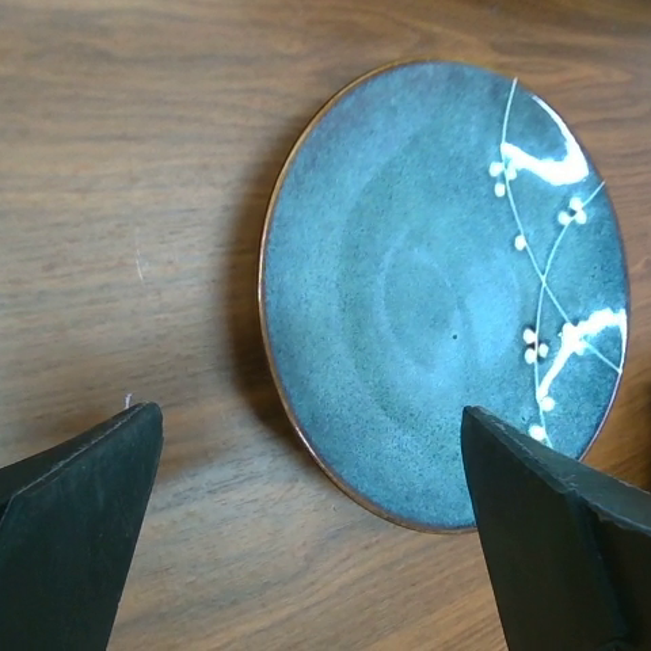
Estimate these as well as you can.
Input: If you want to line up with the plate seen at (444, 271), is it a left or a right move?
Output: right
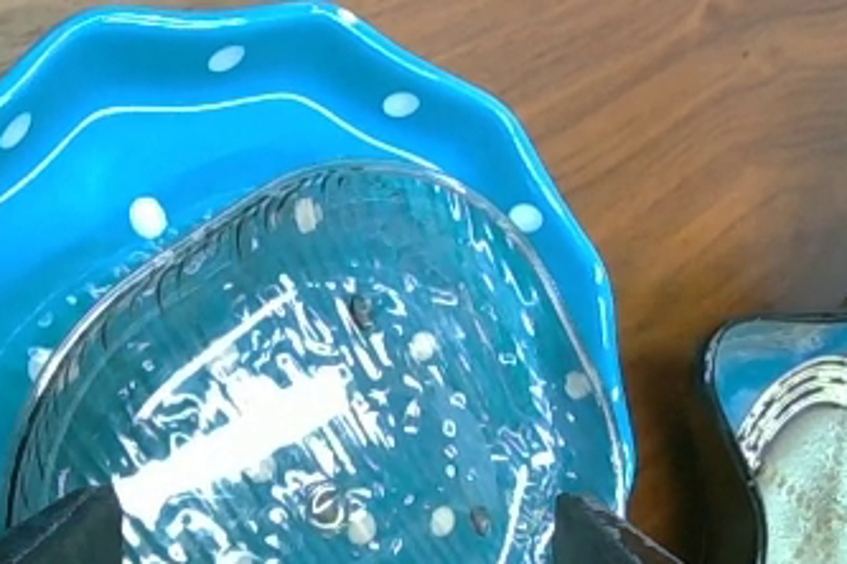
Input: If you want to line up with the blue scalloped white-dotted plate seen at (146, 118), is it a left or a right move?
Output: left
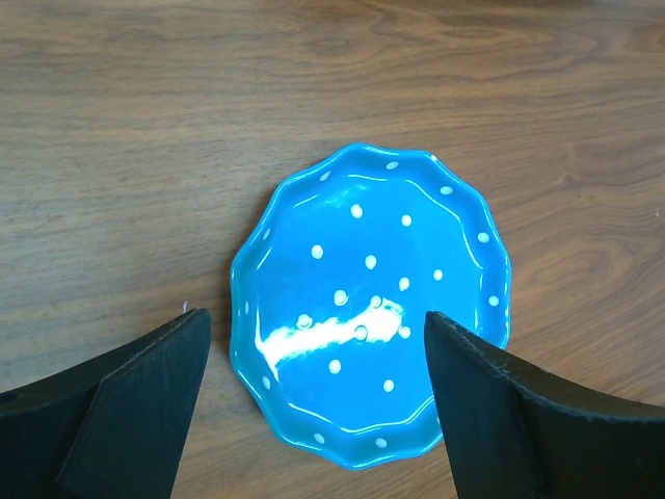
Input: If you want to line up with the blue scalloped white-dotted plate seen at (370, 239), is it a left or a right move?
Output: right
